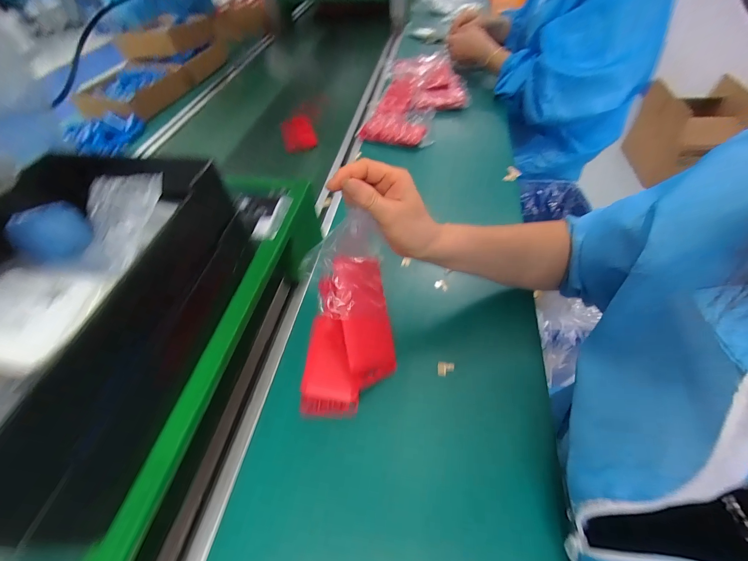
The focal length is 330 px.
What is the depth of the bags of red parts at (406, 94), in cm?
77.1
